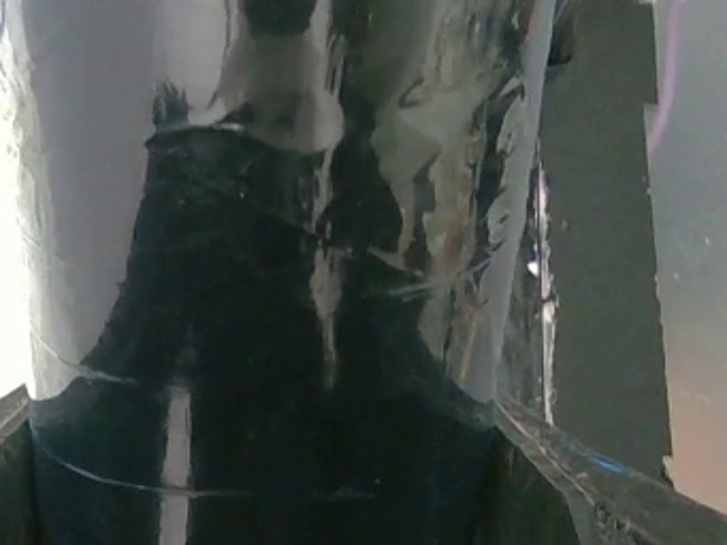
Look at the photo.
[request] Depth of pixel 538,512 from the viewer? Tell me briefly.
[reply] 0.106 m.
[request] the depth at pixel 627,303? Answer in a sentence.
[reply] Pixel 627,303 sits about 0.394 m away.
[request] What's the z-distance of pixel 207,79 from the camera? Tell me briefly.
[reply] Close to 0.075 m.
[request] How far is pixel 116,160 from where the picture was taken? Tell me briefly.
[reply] Close to 0.080 m.
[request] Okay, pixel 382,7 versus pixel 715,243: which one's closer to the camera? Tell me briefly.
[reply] Pixel 382,7.
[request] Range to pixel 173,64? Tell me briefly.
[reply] 0.075 m.
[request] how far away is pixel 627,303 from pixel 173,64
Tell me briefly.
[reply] About 0.349 m, straight-line.
